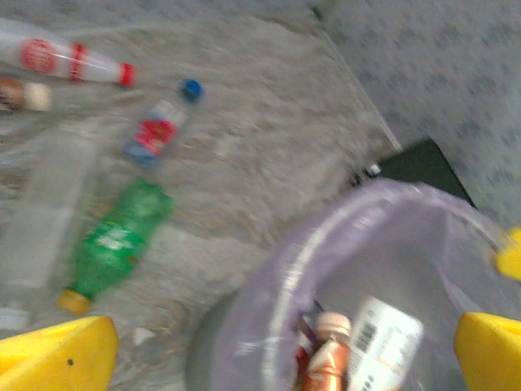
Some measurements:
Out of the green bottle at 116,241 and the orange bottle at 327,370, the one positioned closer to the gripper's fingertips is the orange bottle.
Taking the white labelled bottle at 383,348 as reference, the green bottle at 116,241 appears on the left side in the photo.
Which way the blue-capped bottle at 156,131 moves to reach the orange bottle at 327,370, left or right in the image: right.
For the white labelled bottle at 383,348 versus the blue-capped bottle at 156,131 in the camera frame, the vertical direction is down.
